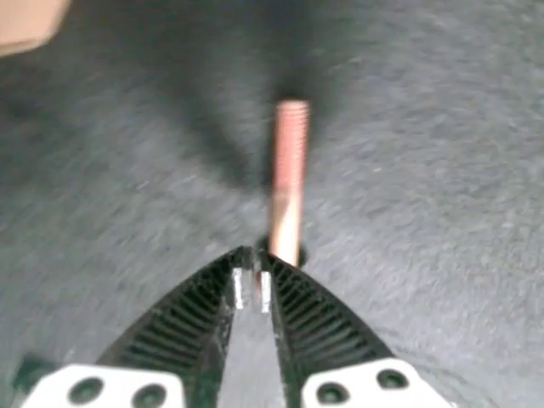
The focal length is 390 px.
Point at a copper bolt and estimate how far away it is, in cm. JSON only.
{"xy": [288, 170], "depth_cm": 13.9}
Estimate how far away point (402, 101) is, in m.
0.13
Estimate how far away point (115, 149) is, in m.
0.14
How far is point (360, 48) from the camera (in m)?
0.12
